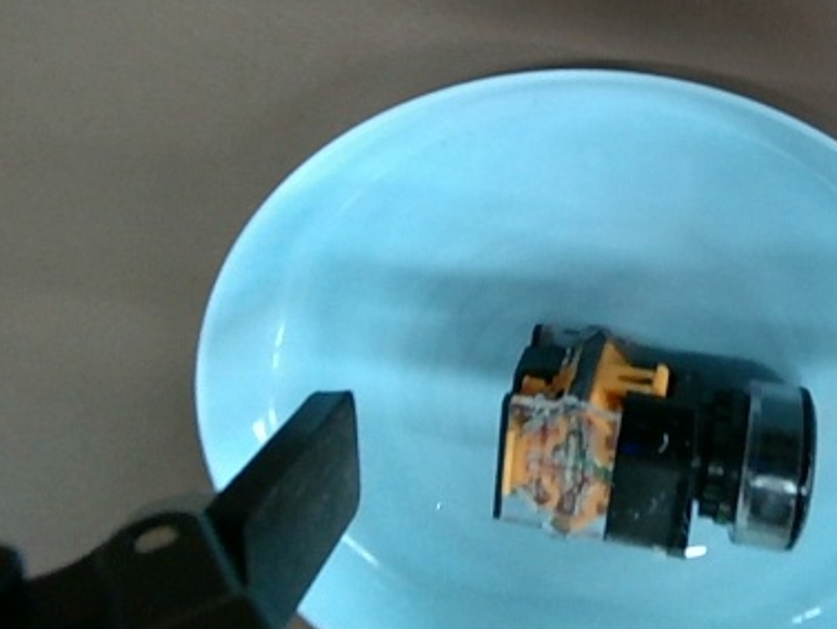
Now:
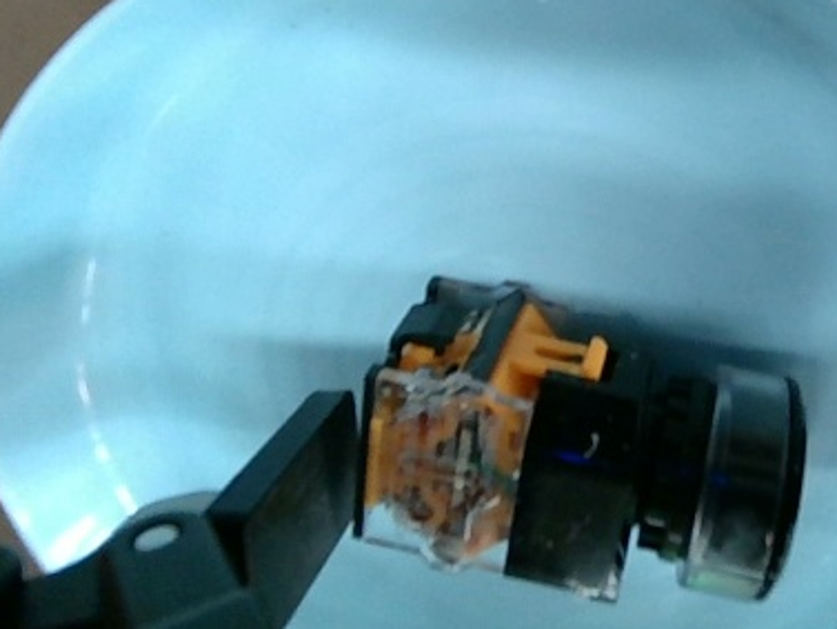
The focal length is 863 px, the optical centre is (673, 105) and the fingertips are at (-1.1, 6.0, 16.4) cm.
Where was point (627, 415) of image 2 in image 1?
[687, 421]
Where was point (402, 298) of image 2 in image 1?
[512, 338]
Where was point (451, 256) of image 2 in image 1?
[550, 307]
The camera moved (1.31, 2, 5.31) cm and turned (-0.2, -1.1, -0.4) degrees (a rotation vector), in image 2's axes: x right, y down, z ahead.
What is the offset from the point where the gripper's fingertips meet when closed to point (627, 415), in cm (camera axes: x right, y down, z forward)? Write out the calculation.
Match in image 1: (687, 421)
Lens distortion: small
Without the rotation = (687, 421) rotated by (0.2, 1.1, 0.4) degrees = (701, 418)
Disparity in x = 701 - 627 = 74 px
Pixels from centre = 701 - 673 = 28 px
Depth = (focal length · move right - pixels from centre · move ahead) / disparity = (863 · 1.31 - 28 · 5.31) / 74 = (1130.53 - 148.68) / 74 = 981.85 / 74 = 13.3 cm
Right of the camera = (x - centre x) · depth / focal length = (627 - 673) · 13.3 / 863 = -0.7 cm
Down from the camera = (y - centre y) · depth / focal length = (415 - 105) · 13.3 / 863 = 4.8 cm
From the fingertips = (right, down, depth) - fingertips = (-0.7, 4.8, 13.3) - (-1.1, 6.0, 16.4) = (0.4, -1.2, -3.1) cm
Between the fingers? maybe
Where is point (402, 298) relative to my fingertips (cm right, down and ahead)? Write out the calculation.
Match in image 1: (512, 338)
Lens distortion: small
Without the rotation = (512, 338) rotated by (0.2, 1.1, 0.4) degrees = (528, 333)
Disparity in x = 528 - 402 = 126 px
Pixels from centre = 528 - 673 = -145 px
Depth = (focal length · move right - pixels from centre · move ahead) / disparity = (863 · 1.31 - (-145) · 5.31) / 126 = (1130.53 - (-769.95)) / 126 = 1900.48 / 126 = 15.1 cm
Right of the camera = (x - centre x) · depth / focal length = (402 - 673) · 15.1 / 863 = -4.7 cm
Down from the camera = (y - centre y) · depth / focal length = (298 - 105) · 15.1 / 863 = 3.4 cm
From the fingertips = (right, down, depth) - fingertips = (-4.7, 3.4, 15.1) - (-1.1, 6.0, 16.4) = (-3.6, -2.6, -1.3) cm
Between the fingers? no
